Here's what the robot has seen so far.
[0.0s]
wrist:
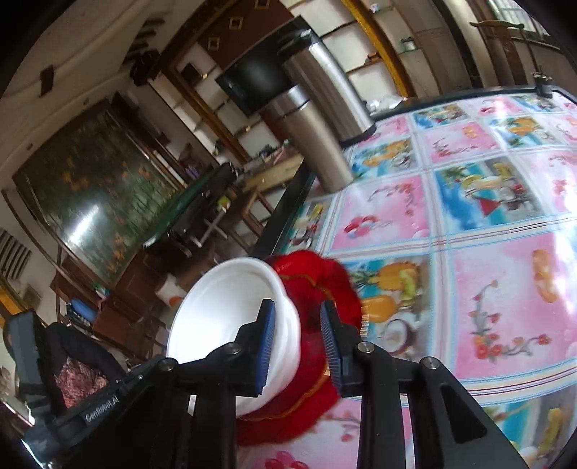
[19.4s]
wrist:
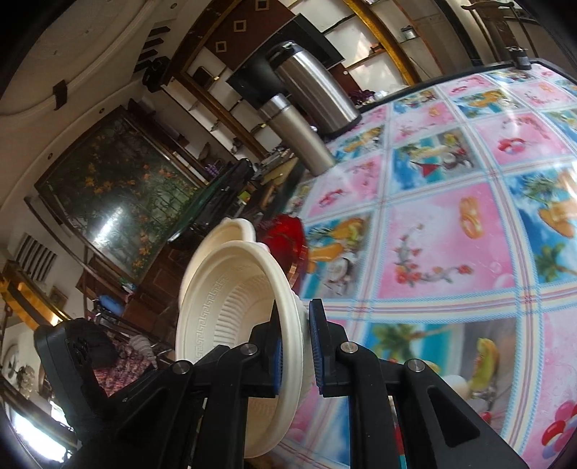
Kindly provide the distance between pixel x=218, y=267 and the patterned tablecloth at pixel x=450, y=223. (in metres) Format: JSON {"estimate_m": 0.21}
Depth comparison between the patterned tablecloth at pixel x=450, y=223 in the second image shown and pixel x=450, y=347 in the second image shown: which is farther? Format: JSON {"estimate": "patterned tablecloth at pixel x=450, y=223 in the second image shown"}
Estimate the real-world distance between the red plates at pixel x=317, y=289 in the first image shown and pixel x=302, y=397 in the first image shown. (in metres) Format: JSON {"estimate_m": 0.11}
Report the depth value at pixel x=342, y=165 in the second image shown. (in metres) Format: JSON {"estimate_m": 0.41}
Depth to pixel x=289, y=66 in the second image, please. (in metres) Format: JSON {"estimate_m": 0.42}
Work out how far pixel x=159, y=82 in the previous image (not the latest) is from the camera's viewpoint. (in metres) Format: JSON {"estimate_m": 1.99}
